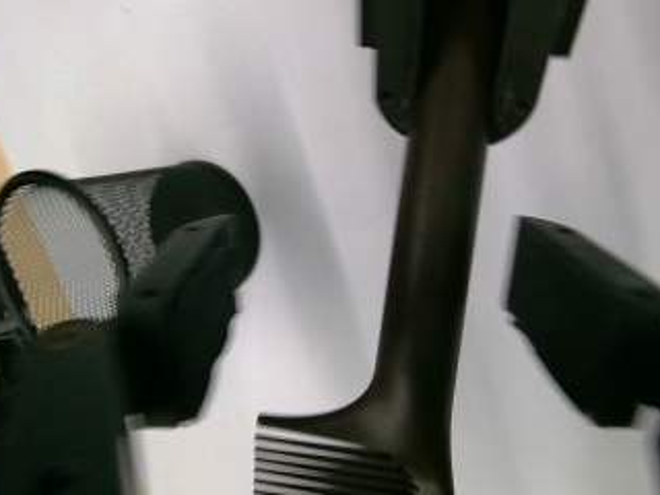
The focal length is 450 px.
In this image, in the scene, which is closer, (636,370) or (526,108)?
(636,370)

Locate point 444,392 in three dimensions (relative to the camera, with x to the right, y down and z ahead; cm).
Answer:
(2.4, 3.0, 9.1)

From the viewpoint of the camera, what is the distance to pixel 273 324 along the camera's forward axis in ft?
0.898

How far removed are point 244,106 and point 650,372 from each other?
0.224 meters

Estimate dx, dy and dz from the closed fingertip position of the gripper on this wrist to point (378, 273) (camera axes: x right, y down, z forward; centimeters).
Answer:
(1.2, 1.1, 12.3)

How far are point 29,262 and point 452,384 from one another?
8.27 inches

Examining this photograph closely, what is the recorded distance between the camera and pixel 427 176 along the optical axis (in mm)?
99

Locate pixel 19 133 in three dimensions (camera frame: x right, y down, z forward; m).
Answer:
(-0.229, -0.085, 0.334)

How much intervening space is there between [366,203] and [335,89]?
5.8 cm

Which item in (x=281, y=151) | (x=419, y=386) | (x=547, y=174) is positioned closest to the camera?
(x=419, y=386)

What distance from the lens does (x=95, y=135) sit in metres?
0.301

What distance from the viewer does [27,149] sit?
0.335 meters

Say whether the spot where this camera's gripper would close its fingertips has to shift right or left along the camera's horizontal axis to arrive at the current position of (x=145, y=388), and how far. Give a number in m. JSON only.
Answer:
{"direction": "left", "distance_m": 0.043}

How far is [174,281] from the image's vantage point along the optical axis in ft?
0.249

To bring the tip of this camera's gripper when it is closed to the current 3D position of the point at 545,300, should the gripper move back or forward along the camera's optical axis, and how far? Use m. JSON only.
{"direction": "back", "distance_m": 0.026}

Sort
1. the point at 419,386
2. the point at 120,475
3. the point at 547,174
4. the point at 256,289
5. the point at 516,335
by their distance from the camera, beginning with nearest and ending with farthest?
1. the point at 120,475
2. the point at 419,386
3. the point at 547,174
4. the point at 516,335
5. the point at 256,289

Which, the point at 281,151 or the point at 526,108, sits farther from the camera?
the point at 281,151

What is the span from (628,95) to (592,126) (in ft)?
0.052

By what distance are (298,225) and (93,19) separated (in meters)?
0.183

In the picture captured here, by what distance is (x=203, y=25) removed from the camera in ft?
0.802

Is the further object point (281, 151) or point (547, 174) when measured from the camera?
point (281, 151)

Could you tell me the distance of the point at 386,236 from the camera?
0.746ft

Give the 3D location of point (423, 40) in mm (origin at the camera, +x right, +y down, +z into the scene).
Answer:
(21, -47, 100)

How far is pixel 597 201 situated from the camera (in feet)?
0.598

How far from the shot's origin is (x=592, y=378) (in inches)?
2.78

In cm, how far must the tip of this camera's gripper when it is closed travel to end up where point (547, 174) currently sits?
11.6

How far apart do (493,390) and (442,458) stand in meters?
0.136
